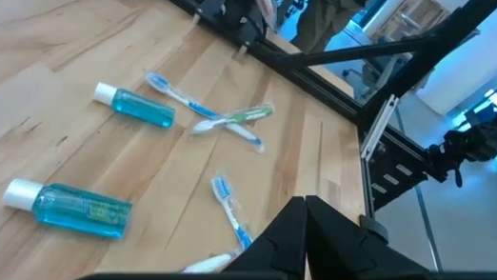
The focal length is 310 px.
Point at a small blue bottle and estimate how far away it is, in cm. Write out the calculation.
Location: (64, 206)
Opposite edges: (61, 226), (71, 187)
Size in pixels = √((71 - 61)² + (226 - 187)²) = 40 px
Actual size ≈ 3.2 cm
Distance from the camera = focal length · actual size / size in pixels = 310 · 3.2 / 40 = 24.8 cm
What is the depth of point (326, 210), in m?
0.093
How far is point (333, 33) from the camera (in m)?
2.096
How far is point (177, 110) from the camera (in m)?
0.423
